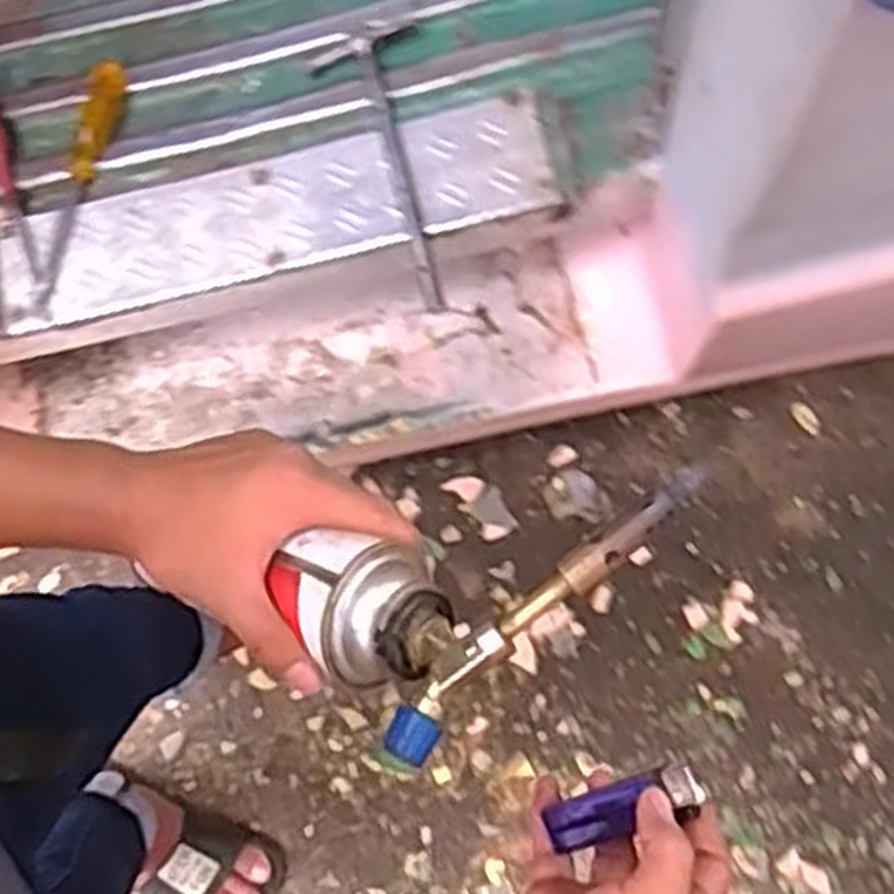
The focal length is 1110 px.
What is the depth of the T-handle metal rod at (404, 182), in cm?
90.8
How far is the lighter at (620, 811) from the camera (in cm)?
48.7
